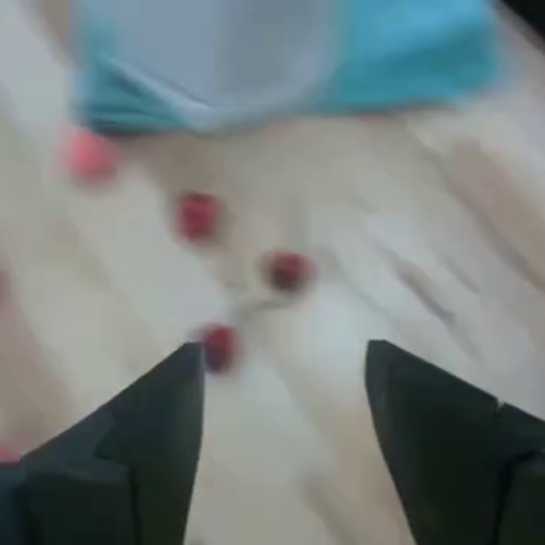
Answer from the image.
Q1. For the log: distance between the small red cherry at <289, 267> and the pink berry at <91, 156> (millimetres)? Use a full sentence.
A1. In the real scene, the small red cherry at <289, 267> and the pink berry at <91, 156> are separated by 125 millimetres, point to point.

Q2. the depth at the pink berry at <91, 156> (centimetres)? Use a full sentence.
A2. The range from the camera to the pink berry at <91, 156> is 27 centimetres.

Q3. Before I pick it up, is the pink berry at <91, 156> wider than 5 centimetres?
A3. No

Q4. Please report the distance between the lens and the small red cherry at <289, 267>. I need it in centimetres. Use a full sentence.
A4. The depth of the small red cherry at <289, 267> is 23 centimetres.

